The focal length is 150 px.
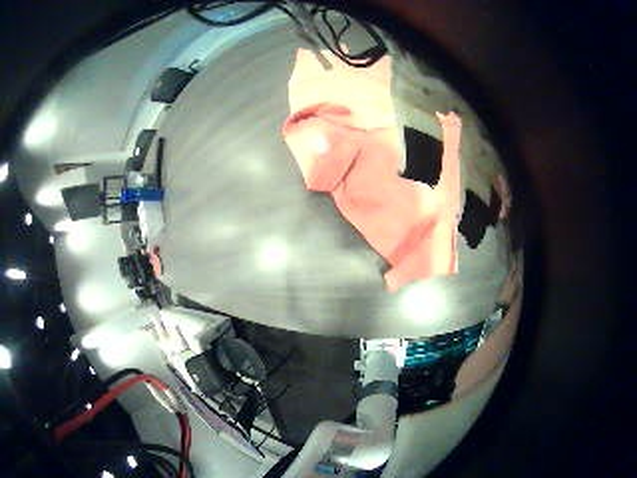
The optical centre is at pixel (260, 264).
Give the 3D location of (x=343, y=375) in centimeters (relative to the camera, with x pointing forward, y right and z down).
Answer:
(108.0, 79.7, 104.6)

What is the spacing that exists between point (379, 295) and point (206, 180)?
56.4 centimetres

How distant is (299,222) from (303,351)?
141.5cm

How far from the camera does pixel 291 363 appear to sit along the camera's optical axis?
1420 mm

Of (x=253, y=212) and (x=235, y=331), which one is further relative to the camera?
(x=235, y=331)

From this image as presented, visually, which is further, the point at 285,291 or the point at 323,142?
the point at 285,291

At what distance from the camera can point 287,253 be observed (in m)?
0.329

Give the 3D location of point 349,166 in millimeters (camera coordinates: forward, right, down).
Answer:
(195, 150, -165)

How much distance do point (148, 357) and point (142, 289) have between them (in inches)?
78.15

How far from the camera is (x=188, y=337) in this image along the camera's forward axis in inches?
66.87

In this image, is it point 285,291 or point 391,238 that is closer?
point 391,238

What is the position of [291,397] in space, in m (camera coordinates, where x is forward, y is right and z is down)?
(1.556, 0.437, 1.785)

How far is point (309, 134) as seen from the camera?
223 millimetres

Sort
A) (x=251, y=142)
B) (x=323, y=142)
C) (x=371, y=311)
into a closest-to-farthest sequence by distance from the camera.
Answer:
(x=323, y=142) < (x=371, y=311) < (x=251, y=142)

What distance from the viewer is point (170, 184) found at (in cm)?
59.5

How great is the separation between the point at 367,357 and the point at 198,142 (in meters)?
0.883

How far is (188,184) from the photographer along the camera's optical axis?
50.3 centimetres

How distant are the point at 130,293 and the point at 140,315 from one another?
73.1 centimetres

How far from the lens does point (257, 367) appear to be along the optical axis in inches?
41.70

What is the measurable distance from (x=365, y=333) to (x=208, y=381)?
145.2 centimetres

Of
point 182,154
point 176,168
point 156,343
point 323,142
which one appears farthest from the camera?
point 156,343

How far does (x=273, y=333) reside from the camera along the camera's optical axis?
4.804 ft

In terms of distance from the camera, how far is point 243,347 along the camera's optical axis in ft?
3.570
